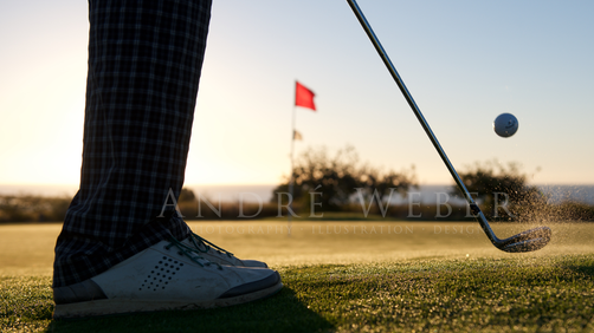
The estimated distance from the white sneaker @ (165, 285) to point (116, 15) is 13.5 inches.
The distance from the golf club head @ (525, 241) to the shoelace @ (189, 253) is 22.7 inches.
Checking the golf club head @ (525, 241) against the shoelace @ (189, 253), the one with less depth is the shoelace.
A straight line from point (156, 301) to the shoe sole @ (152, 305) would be 0.3 inches long.
